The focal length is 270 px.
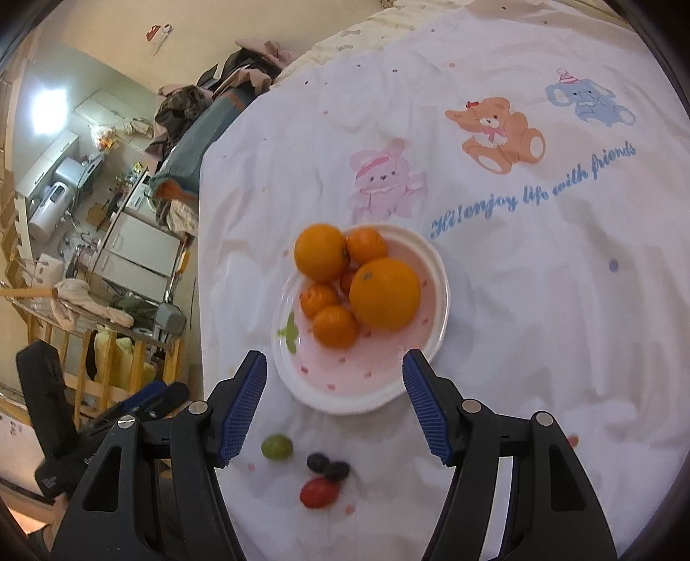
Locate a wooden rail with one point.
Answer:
(108, 370)

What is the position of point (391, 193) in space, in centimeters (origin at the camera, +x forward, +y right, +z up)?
(30.1, 6.8, 11.2)

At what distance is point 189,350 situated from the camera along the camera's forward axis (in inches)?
60.88

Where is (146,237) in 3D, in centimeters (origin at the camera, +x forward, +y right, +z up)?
(208.0, -183.6, 48.5)

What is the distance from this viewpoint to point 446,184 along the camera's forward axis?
244 millimetres

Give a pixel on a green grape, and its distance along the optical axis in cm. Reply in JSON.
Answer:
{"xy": [277, 446], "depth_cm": 23.6}

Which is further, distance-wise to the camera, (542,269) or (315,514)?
(315,514)

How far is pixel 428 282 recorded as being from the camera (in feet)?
0.746

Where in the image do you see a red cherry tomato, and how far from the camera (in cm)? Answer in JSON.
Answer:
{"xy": [319, 492], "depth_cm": 18.8}

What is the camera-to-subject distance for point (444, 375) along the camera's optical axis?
18.7 cm

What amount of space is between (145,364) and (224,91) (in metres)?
1.741

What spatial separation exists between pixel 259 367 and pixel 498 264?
19.1cm

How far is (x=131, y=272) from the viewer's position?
188.1cm

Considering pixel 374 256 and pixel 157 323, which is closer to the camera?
pixel 374 256

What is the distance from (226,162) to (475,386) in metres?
0.566

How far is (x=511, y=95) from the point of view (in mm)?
218

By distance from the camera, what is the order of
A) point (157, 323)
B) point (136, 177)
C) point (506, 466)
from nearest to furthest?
1. point (506, 466)
2. point (157, 323)
3. point (136, 177)

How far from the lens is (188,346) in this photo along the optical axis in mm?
1580

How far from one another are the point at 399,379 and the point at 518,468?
0.487 ft

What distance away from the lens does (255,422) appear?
275mm
